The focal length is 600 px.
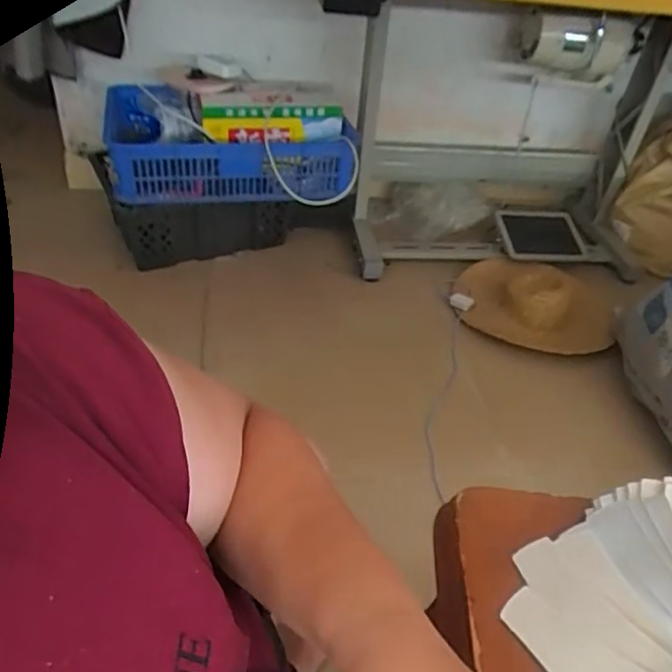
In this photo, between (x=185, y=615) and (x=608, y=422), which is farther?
(x=608, y=422)

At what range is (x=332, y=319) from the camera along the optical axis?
154.7 centimetres

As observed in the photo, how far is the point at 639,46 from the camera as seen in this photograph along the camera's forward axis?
5.071 ft

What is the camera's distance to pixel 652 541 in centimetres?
50.6

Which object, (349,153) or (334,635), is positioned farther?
(349,153)

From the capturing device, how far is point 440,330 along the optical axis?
1469 mm

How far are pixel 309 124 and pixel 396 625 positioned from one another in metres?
1.32

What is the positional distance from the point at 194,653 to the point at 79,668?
0.06m

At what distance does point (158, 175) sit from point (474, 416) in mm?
869

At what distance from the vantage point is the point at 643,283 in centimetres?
165.6

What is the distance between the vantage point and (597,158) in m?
1.84

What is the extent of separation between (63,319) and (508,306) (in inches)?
52.09

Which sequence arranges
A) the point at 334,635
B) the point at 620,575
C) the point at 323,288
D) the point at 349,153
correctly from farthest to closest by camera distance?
the point at 323,288 → the point at 349,153 → the point at 620,575 → the point at 334,635

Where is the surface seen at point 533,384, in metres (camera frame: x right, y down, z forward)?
(0.443, 0.108, 1.335)

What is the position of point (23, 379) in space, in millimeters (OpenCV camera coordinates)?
(-125, 17, 238)

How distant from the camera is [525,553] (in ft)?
1.69

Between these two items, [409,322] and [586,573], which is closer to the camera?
[586,573]

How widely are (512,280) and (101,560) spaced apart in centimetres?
141.8

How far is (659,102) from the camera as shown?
171.8cm

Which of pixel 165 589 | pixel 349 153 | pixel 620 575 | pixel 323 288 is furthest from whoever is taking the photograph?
pixel 323 288

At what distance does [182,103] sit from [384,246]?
64.9 cm

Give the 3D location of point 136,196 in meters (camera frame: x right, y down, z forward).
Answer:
(-0.442, -0.310, 1.322)

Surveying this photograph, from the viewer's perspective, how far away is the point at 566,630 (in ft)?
1.52
